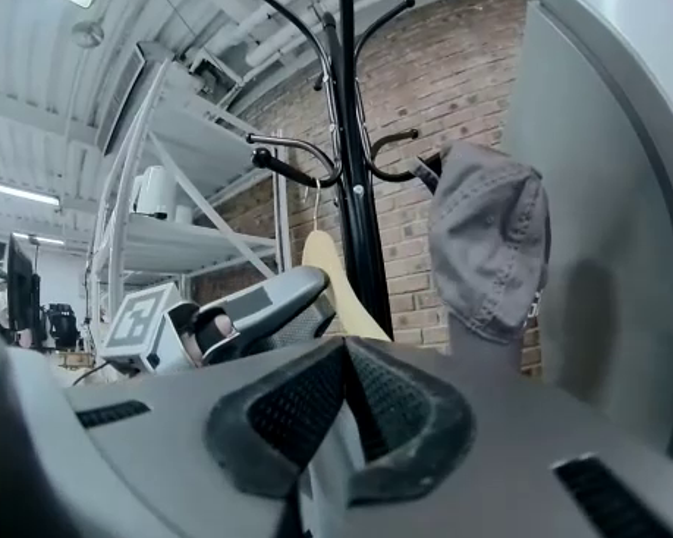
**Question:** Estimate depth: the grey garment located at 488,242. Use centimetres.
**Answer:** Roughly 16.7 centimetres from the viewpoint.

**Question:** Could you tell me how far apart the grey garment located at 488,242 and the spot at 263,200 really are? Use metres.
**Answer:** Just about 1.133 metres.

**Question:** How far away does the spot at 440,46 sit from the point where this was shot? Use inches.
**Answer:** Close to 24.1 inches.

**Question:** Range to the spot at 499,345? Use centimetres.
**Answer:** Approximately 17.8 centimetres.

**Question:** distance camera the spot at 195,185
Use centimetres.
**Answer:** Roughly 109.7 centimetres.

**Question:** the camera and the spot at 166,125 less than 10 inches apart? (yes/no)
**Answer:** no

